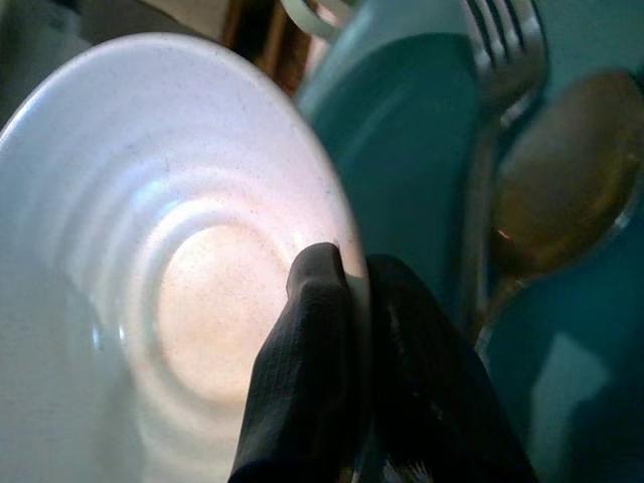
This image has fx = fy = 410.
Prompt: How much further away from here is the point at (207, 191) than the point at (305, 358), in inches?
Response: 3.2

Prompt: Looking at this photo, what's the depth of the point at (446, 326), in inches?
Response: 2.7

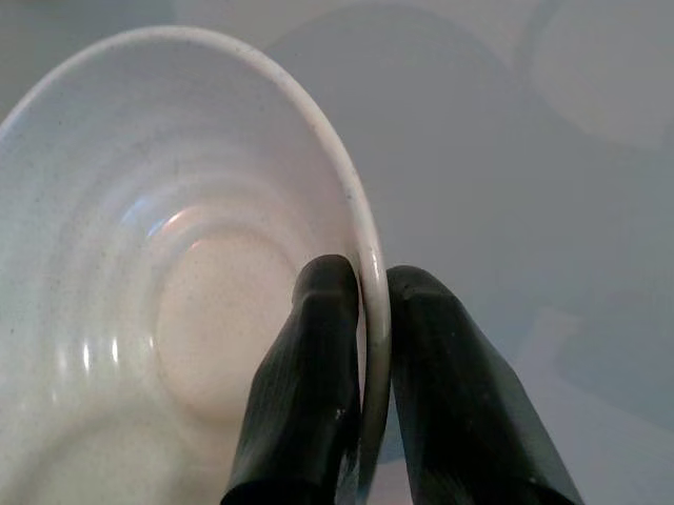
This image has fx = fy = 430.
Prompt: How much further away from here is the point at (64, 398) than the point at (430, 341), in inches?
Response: 3.6

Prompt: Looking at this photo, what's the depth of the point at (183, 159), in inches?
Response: 5.8

